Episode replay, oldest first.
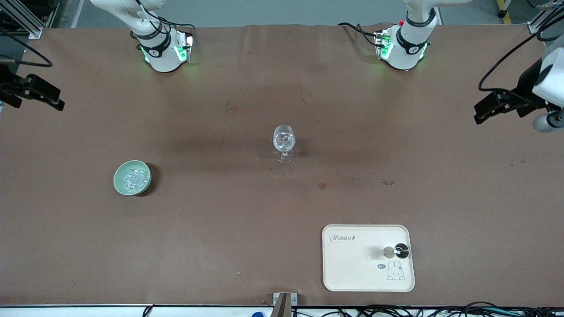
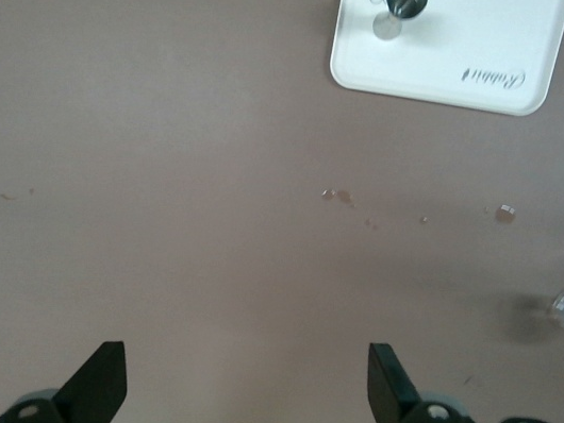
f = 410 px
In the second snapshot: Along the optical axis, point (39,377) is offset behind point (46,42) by 0.093 metres.
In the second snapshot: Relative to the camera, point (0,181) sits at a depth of 0.652 metres.
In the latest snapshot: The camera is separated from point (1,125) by 0.637 metres.
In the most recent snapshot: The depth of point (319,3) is 0.587 metres.
